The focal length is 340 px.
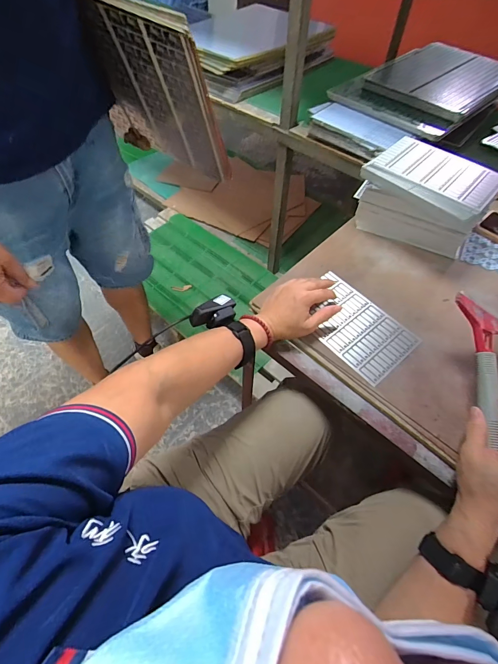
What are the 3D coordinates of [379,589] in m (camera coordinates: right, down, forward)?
(0.155, 0.307, 0.405)

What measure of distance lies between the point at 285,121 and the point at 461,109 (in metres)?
0.475

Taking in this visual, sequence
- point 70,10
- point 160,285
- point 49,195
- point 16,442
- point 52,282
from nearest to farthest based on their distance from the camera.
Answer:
point 16,442
point 70,10
point 49,195
point 52,282
point 160,285

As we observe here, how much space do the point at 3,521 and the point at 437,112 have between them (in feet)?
3.936

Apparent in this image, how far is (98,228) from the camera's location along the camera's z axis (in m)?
0.801

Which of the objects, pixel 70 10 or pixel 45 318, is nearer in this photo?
pixel 70 10

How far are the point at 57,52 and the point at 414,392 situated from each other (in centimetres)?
71.7

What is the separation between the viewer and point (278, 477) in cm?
53.0

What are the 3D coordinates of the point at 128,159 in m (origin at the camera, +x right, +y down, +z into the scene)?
(-0.612, -0.878, 1.726)

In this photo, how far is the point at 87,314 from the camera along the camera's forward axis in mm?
1606

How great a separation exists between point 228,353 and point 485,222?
2.127ft

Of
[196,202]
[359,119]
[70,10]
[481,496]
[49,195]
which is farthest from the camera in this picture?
[196,202]

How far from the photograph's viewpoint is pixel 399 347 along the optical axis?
0.517m

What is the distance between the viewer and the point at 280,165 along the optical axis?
1.136 meters

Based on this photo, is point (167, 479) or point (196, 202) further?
point (196, 202)

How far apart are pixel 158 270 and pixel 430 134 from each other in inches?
41.91

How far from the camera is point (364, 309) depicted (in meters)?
0.561

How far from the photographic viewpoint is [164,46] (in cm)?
51.0

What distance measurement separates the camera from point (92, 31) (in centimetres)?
55.1

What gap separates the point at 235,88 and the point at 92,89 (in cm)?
69.6

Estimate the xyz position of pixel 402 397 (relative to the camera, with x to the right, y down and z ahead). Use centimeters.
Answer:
(21.1, 9.0, 46.7)

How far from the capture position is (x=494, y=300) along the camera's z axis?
57.4 centimetres

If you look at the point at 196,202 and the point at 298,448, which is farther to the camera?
the point at 196,202
